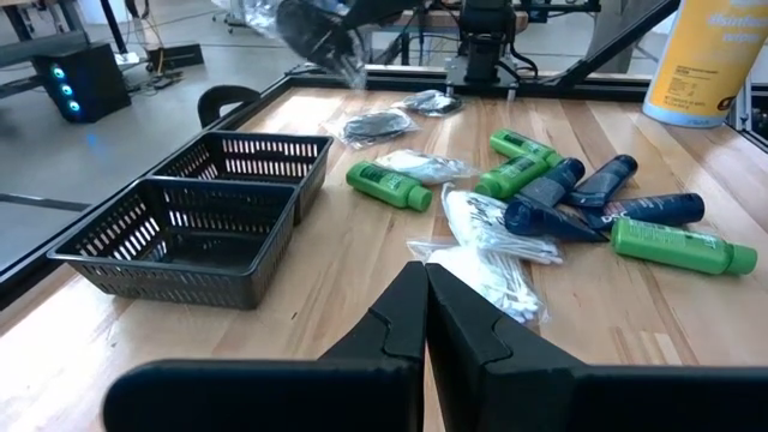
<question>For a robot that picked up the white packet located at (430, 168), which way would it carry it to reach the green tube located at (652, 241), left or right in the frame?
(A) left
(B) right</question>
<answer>(B)</answer>
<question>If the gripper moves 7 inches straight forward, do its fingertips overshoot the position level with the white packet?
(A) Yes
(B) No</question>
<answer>(B)</answer>
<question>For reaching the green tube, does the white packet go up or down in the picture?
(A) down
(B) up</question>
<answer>(A)</answer>
